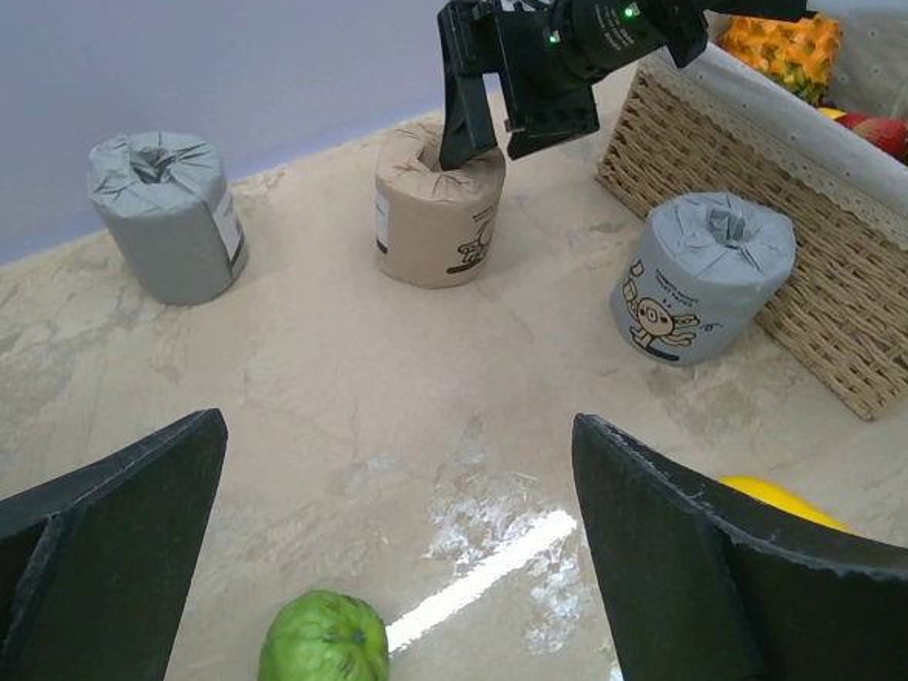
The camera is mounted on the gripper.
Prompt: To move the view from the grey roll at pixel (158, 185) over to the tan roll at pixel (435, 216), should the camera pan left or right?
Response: right

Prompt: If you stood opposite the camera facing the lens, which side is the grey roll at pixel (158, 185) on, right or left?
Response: right

